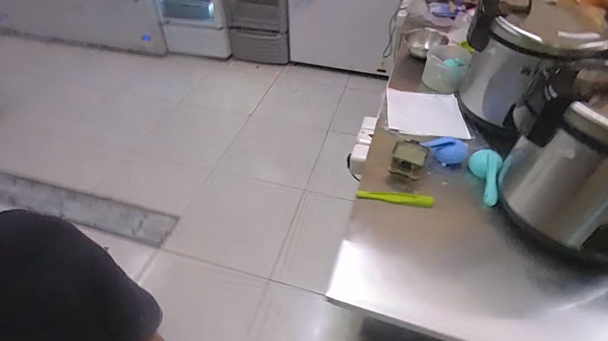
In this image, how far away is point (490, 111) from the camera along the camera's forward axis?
4.155ft

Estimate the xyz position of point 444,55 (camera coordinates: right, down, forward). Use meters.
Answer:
(0.674, -0.554, 1.652)

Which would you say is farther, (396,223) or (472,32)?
(472,32)

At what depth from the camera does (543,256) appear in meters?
0.922

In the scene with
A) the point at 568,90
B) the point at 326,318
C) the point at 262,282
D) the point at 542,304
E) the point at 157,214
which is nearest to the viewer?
the point at 568,90

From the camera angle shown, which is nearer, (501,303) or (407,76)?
(501,303)

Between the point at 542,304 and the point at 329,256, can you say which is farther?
the point at 329,256

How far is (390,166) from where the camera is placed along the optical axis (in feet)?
3.579

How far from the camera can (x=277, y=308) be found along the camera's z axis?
65.75 inches

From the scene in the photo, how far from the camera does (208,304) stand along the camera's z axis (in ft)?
5.731

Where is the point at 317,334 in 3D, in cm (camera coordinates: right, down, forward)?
(6.0, 74.2, 155.5)

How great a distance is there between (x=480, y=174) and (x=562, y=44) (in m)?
0.454

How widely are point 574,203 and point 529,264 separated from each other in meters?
0.209

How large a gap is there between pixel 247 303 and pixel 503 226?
4.055ft

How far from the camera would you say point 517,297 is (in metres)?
0.947

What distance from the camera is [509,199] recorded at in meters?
0.956

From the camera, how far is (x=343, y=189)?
2.172 meters

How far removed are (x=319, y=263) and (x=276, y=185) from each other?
778 millimetres

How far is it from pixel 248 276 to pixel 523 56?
1.521 m

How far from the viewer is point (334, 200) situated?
2.159 m

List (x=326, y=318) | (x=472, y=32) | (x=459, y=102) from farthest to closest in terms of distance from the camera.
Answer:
(x=326, y=318), (x=459, y=102), (x=472, y=32)

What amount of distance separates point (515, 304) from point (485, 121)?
652 mm

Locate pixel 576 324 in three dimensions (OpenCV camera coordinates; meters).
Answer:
(0.690, 0.391, 0.873)
